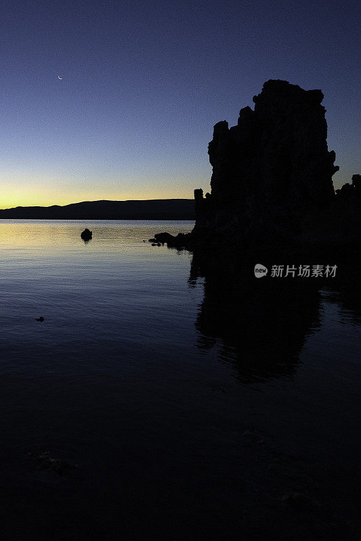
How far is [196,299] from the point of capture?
100ft

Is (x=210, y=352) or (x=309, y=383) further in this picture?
(x=210, y=352)

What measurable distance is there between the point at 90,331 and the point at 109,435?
35.1 ft

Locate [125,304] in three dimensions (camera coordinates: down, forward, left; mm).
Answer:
(2628, 27297, 4214)

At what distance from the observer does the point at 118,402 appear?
12.1 meters

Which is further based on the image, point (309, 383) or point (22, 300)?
point (22, 300)

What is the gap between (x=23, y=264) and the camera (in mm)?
51188

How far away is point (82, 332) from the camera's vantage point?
20016 millimetres

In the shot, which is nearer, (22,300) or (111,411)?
(111,411)

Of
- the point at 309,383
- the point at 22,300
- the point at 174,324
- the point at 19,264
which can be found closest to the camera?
the point at 309,383

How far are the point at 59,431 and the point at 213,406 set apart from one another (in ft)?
16.1

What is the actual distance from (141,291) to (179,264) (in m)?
25.0

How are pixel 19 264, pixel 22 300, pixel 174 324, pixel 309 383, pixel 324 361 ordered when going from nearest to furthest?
pixel 309 383, pixel 324 361, pixel 174 324, pixel 22 300, pixel 19 264

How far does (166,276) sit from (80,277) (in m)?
10.0

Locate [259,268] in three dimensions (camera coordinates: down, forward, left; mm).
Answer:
(-355, 53188, -11861)

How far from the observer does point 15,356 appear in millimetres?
16000

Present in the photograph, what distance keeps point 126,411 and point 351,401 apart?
7834 mm

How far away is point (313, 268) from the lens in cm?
5325

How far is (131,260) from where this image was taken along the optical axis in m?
60.8

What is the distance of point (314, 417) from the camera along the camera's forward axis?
11.4 metres

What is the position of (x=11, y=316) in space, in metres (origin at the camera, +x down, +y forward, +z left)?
(2.98, 23.16, 10.99)

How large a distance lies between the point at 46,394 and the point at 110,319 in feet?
34.5

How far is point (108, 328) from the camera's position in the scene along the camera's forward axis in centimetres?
2075
